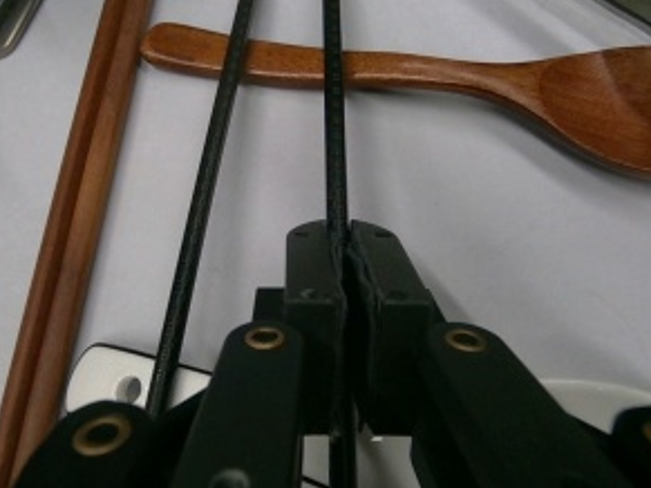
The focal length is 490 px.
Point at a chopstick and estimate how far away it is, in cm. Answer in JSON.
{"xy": [30, 408], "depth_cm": 10.7}
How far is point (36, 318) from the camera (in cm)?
11.7
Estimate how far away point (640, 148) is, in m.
0.120
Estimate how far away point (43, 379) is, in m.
0.110
